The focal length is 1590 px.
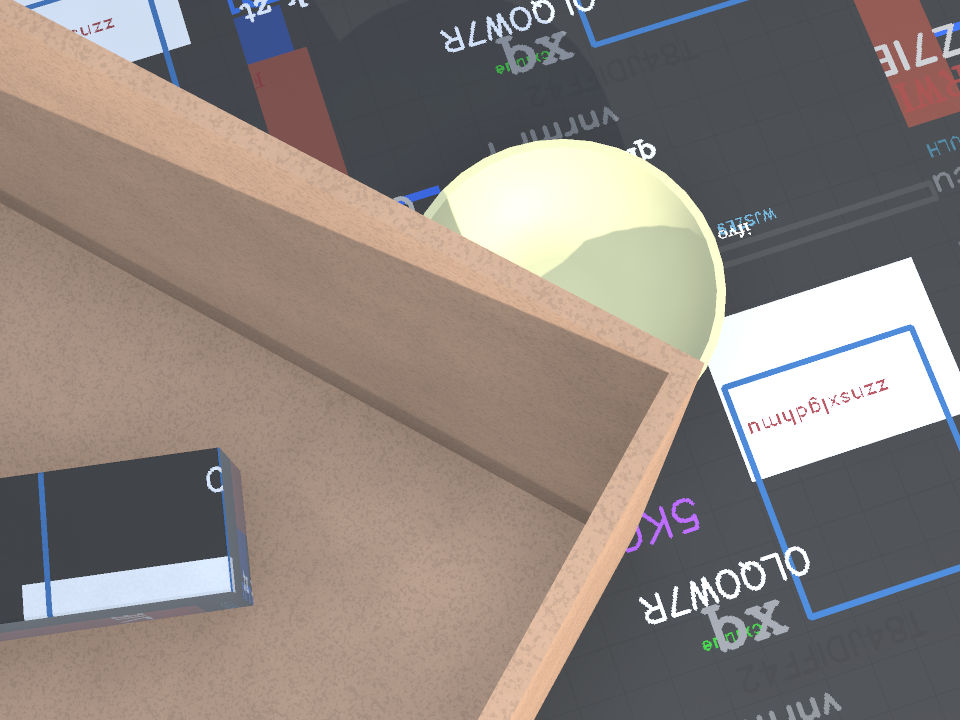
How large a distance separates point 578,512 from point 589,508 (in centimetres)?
1.7

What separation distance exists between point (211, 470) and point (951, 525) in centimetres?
24.5

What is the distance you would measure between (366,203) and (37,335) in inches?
10.20

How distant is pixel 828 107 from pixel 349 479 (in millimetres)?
217

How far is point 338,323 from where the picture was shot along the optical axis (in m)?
0.45

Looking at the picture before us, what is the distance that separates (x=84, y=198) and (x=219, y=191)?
11.2cm

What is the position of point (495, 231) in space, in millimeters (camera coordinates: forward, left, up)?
(552, -5, 45)

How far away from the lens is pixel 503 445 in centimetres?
48.1

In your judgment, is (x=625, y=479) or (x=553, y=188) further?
(x=553, y=188)

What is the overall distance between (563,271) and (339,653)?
0.15m

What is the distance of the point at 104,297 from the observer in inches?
21.92

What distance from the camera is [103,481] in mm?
499

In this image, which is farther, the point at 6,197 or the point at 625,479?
the point at 6,197

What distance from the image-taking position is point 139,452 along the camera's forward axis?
1.777 feet

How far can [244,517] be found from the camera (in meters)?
0.53

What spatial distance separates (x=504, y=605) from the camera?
524 mm

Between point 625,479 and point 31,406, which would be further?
point 31,406

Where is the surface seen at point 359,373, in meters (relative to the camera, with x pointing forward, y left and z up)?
(0.499, 0.038, -0.004)

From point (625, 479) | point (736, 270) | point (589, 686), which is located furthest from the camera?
point (736, 270)

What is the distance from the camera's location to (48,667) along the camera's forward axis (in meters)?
0.52

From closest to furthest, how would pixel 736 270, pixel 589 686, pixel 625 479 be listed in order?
pixel 625 479 → pixel 589 686 → pixel 736 270

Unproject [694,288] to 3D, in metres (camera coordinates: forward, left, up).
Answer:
(0.535, -0.072, 0.024)

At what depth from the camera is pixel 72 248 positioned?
1.844ft
